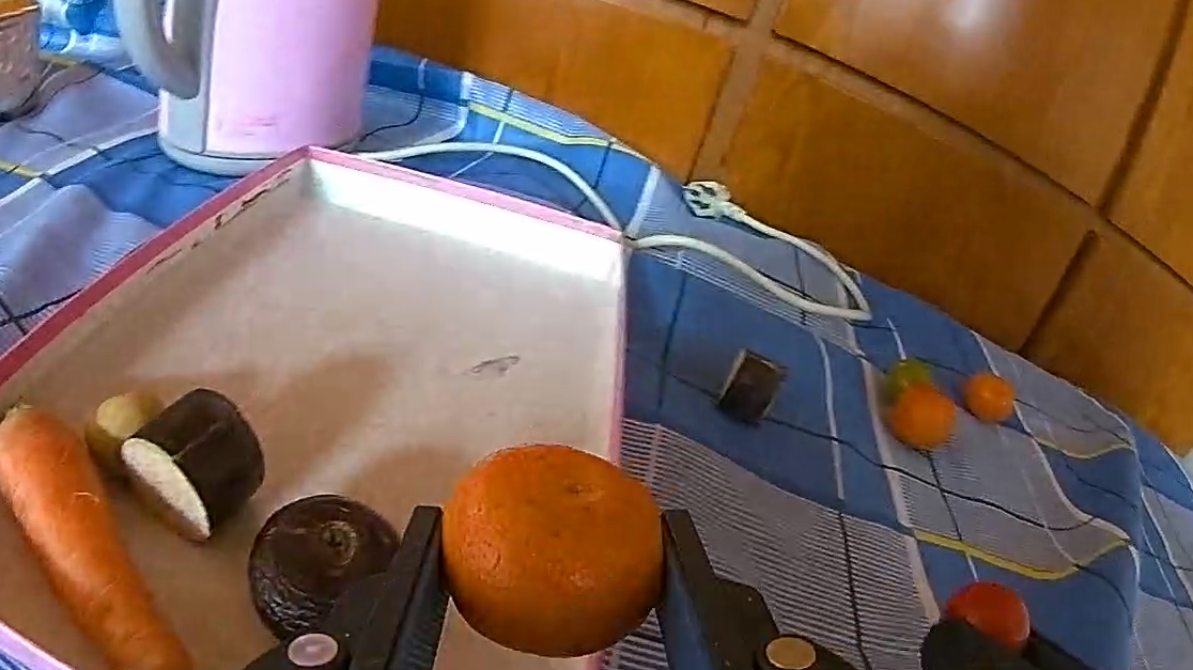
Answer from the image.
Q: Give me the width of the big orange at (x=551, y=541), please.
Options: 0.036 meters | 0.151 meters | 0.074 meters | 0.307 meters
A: 0.036 meters
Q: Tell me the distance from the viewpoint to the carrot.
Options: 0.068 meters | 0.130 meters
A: 0.130 meters
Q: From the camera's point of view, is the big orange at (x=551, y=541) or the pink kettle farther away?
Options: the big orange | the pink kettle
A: the pink kettle
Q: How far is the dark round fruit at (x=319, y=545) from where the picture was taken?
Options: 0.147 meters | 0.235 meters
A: 0.147 meters
